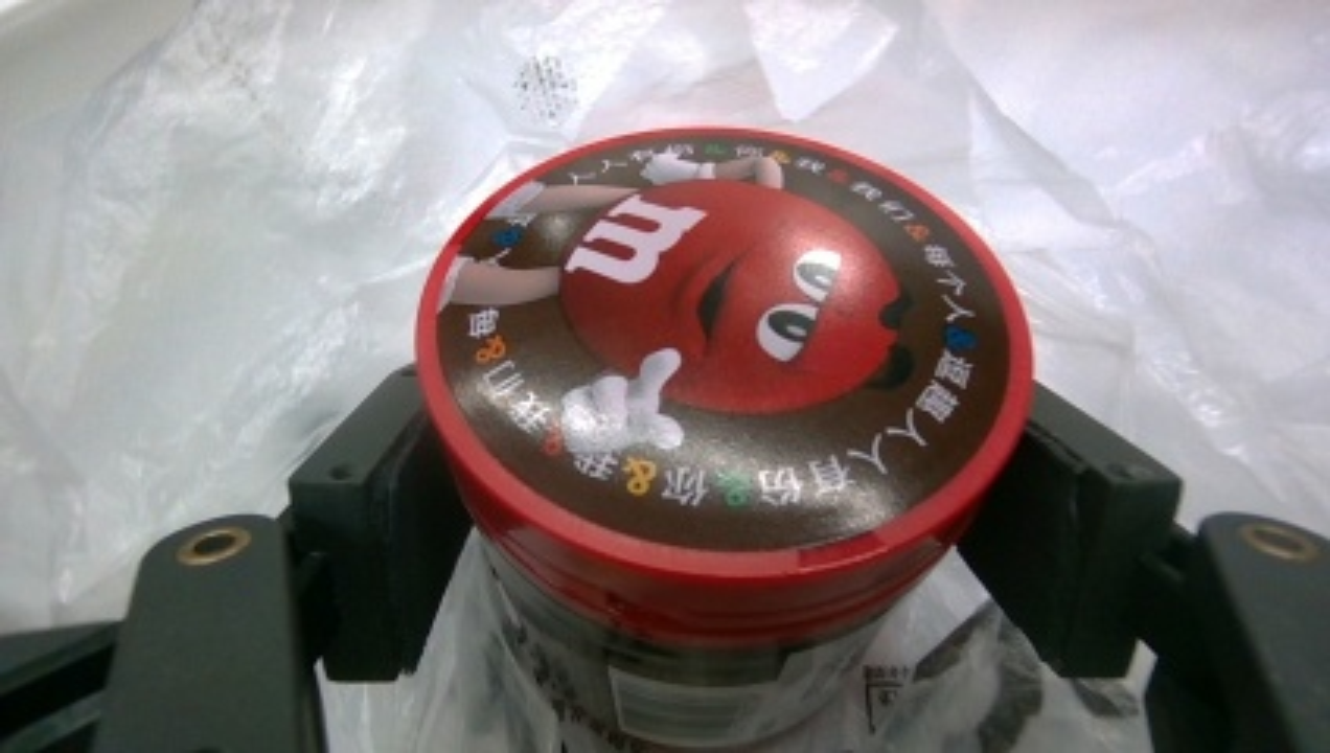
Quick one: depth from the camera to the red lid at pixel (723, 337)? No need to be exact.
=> 0.07 m
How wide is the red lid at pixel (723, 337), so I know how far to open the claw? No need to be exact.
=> 0.06 m
